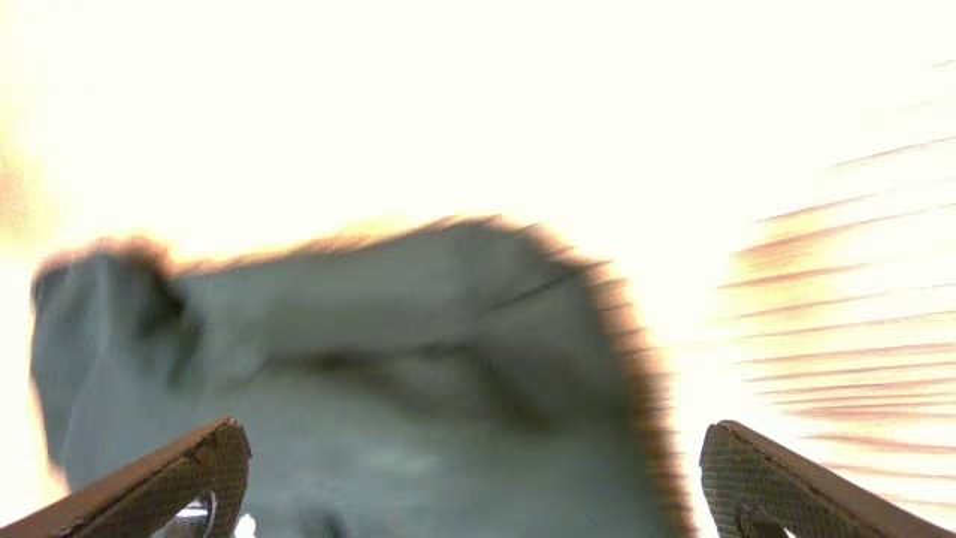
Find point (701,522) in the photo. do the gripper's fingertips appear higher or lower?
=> higher
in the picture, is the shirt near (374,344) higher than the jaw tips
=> yes
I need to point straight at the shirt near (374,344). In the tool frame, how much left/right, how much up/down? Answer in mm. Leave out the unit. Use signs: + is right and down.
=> [-50, 62]
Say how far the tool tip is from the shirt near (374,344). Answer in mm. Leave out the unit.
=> 151
